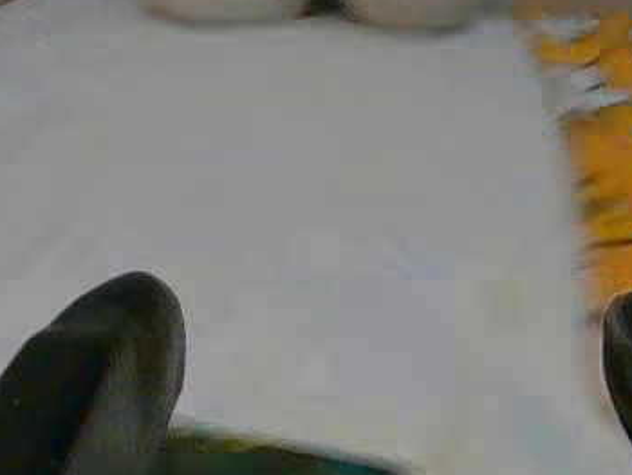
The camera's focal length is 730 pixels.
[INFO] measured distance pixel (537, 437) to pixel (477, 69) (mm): 584
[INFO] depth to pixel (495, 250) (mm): 499
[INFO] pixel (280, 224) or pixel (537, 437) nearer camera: pixel (537, 437)
